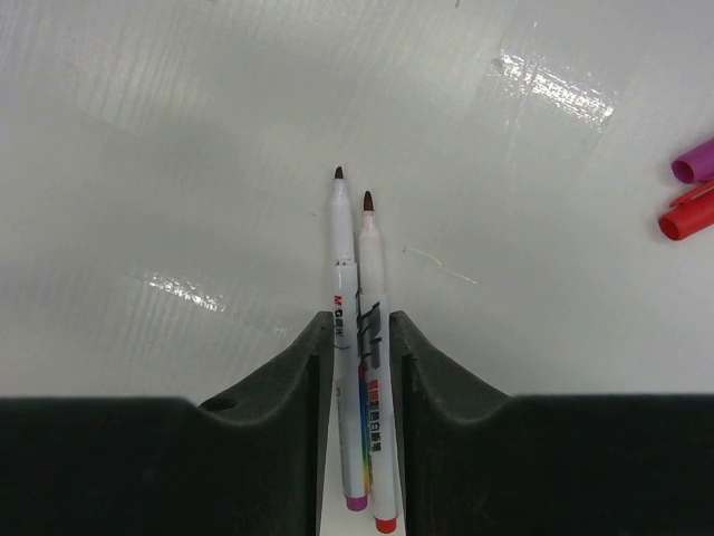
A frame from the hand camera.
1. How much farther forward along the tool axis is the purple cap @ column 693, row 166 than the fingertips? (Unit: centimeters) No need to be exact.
4 cm
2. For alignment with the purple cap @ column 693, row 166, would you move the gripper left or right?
Right
